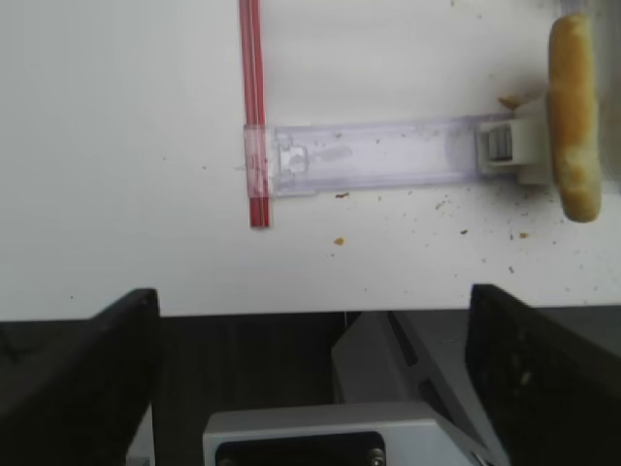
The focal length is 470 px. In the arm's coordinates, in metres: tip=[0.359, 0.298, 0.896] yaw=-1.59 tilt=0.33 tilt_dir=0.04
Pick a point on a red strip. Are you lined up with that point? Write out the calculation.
Red strip: pixel (259, 179)
Where the gripper would land: (315, 251)
Gap right in the image: about -0.030 m
Gap up in the image: about 0.038 m
Image right, in the arm's axes = (cos(yaw), sin(yaw)) = (cos(-1.59), sin(-1.59)) = (-0.019, -1.000)
Image up, in the arm's axes = (-sin(yaw), cos(yaw)) = (1.000, -0.019)
Move = gap right * image right + gap up * image up = -0.030 * (-0.019, -1.000) + 0.038 * (1.000, -0.019) = (0.039, 0.029) m
Goal = tip + move = (0.359, 0.298) + (0.039, 0.029) = (0.398, 0.327) m
Length of the move = sqrt(0.039^2 + 0.029^2) = 0.049 m
Lined up (within 0.02 m)? 0.049 >= 0.02, so no
